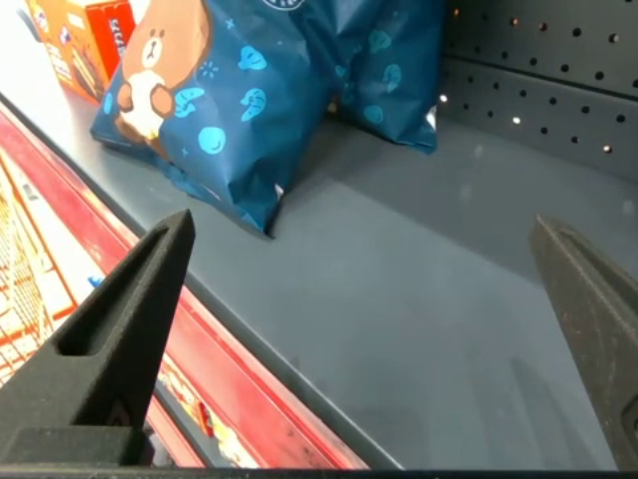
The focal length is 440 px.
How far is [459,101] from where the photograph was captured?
423mm

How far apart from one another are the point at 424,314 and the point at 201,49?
0.212m

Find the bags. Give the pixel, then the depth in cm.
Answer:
[229, 108], 27.6 cm

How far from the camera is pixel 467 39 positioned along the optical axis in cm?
39.0

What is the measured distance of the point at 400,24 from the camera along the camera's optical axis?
34.0 centimetres

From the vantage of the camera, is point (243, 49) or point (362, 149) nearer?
point (243, 49)

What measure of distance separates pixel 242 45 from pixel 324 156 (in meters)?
0.120

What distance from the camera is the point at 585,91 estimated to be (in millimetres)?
351

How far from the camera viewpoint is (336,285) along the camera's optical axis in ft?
0.859

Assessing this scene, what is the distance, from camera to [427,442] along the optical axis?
19.4 centimetres

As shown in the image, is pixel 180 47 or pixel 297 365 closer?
pixel 297 365

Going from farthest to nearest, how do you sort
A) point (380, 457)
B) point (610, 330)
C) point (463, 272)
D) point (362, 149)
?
point (362, 149) → point (463, 272) → point (380, 457) → point (610, 330)

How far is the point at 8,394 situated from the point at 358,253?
22.7 cm

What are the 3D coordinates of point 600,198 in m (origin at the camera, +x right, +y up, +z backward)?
(0.224, 0.032, -0.337)

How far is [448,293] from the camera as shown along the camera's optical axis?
0.854 ft

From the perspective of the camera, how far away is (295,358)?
0.224 metres

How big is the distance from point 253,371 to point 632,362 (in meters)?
0.181

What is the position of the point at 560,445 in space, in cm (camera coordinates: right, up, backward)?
(11.0, -9.4, -19.4)
